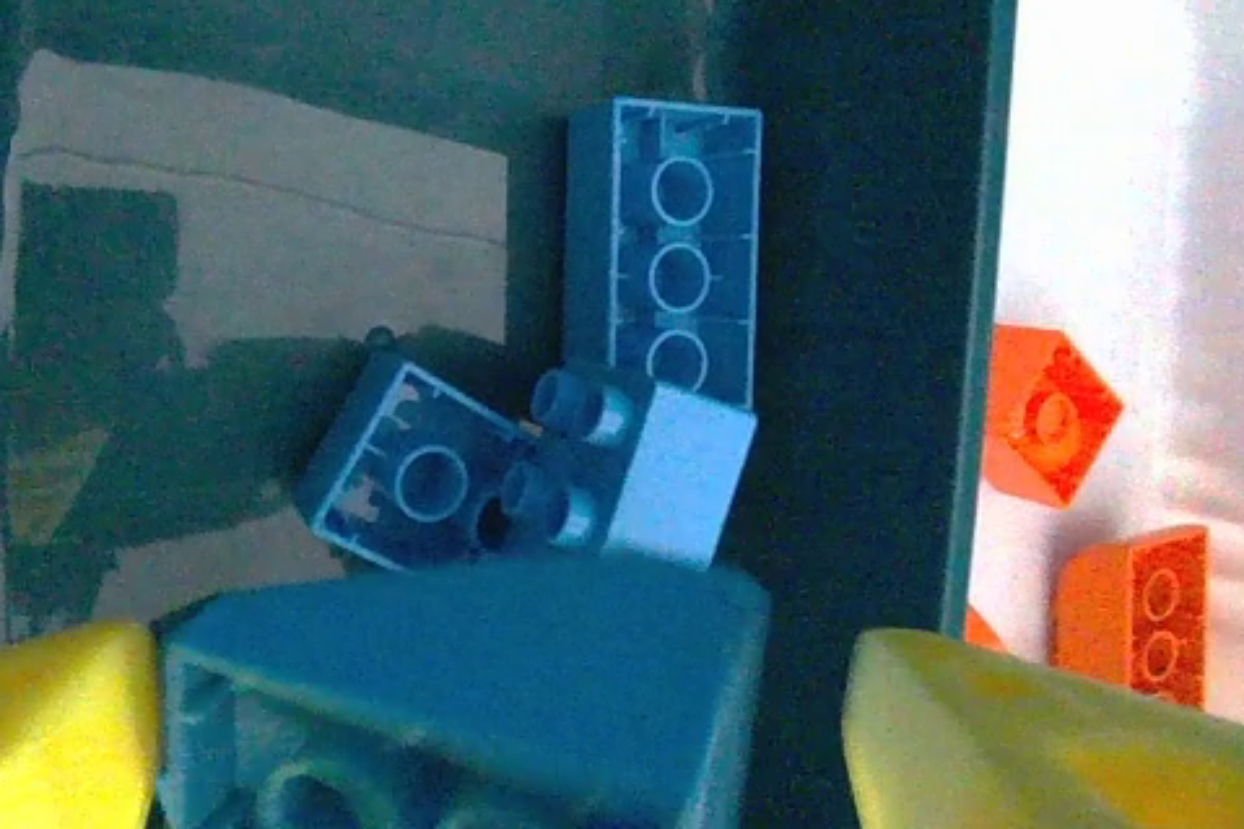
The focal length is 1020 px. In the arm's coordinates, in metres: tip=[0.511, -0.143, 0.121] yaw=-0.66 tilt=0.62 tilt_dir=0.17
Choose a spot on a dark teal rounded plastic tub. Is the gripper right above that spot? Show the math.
Dark teal rounded plastic tub: pixel (196, 16)
Spot straight below the gripper: (501, 679)
Error right in the picture ≈ -0.013 m
Error up in the picture ≈ 0.081 m
Picture right, in the arm's axes = (cos(yaw), sin(yaw)) = (cos(-0.66), sin(-0.66)) = (0.790, -0.613)
Picture up, in the arm's axes = (-sin(yaw), cos(yaw)) = (0.613, 0.790)
Move = error right × picture right + error up × picture up = -0.013 × (0.790, -0.613) + 0.081 × (0.613, 0.790) = (0.039, 0.072) m
Target = tip + move = (0.511, -0.143) + (0.039, 0.072) = (0.550, -0.071) m
Length of the move = √(0.039² + 0.072²) = 0.082 m
Lined up (within 0.02 m)? 0.082 ≥ 0.02, so no
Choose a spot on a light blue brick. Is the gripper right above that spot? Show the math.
Light blue brick: pixel (634, 466)
Spot straight below the gripper: (501, 679)
Error right in the picture ≈ 0.044 m
Error up in the picture ≈ 0.009 m
Picture right, in the arm's axes = (cos(yaw), sin(yaw)) = (cos(-0.66), sin(-0.66)) = (0.790, -0.613)
Picture up, in the arm's axes = (-sin(yaw), cos(yaw)) = (0.613, 0.790)
Move = error right × picture right + error up × picture up = 0.044 × (0.790, -0.613) + 0.009 × (0.613, 0.790) = (0.040, -0.020) m
Target = tip + move = (0.511, -0.143) + (0.040, -0.020) = (0.551, -0.163) m
Length of the move = √(0.040² + (-0.020)²) = 0.045 m
Lined up (within 0.02 m)? 0.045 ≥ 0.02, so no
